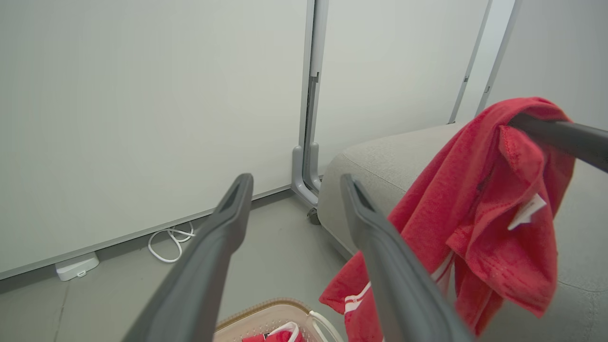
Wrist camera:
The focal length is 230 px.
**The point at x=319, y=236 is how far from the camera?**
The point at x=319, y=236 sits about 792 mm away.

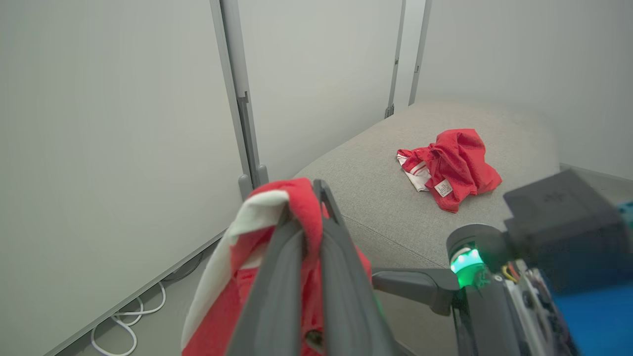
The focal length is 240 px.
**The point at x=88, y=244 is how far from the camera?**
The point at x=88, y=244 sits about 503 mm away.

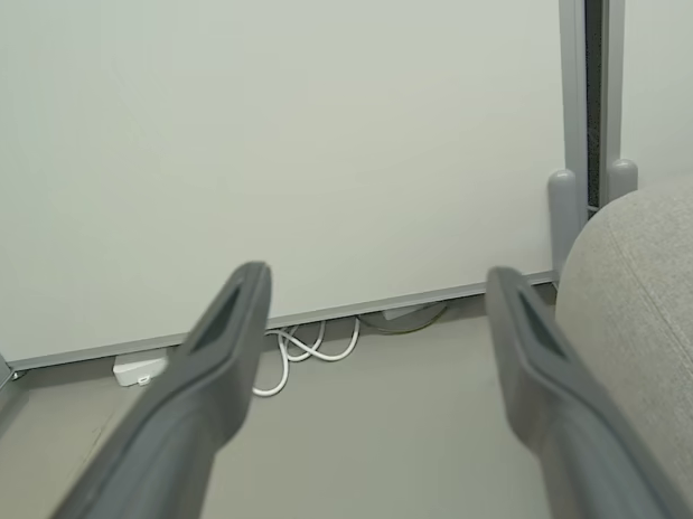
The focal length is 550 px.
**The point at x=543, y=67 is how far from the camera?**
The point at x=543, y=67 sits about 651 mm away.

